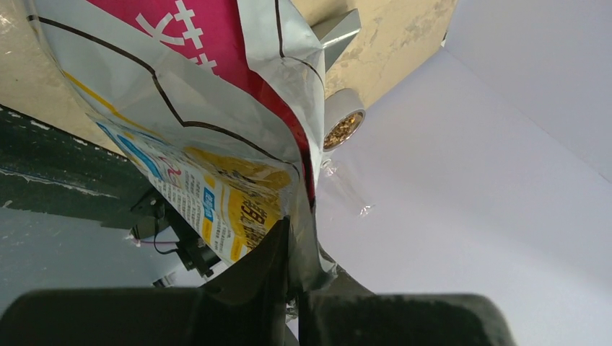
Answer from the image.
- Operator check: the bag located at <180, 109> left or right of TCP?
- left
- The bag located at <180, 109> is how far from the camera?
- 131 mm
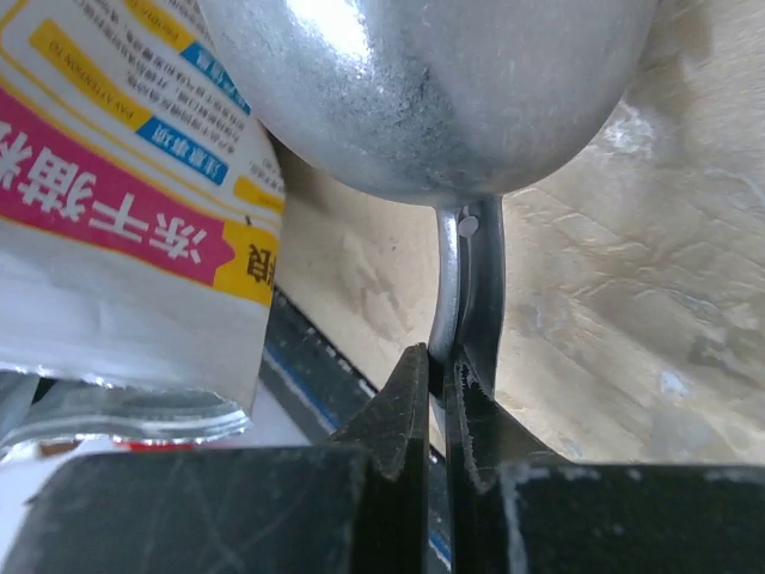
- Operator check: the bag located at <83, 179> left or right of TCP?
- left
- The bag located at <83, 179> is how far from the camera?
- 156 mm
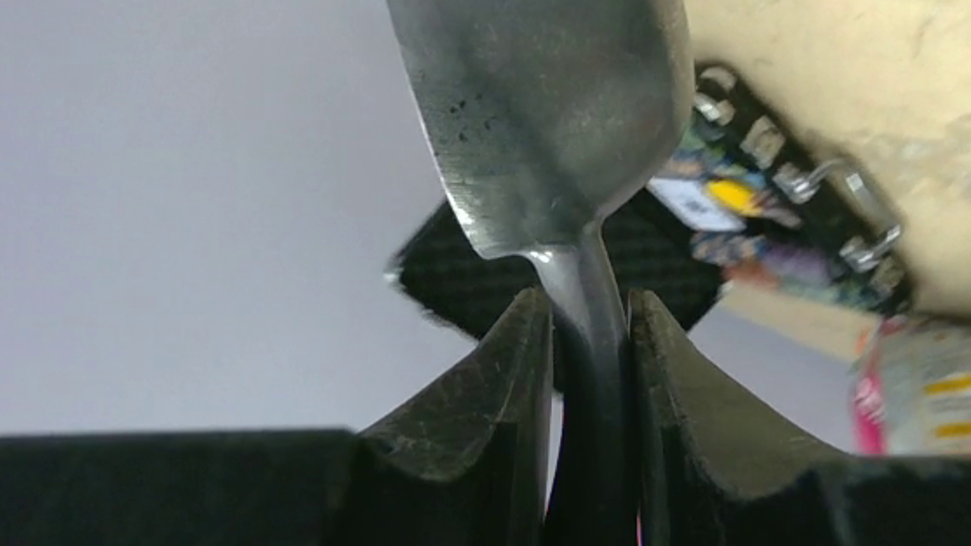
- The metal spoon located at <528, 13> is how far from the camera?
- 98 mm
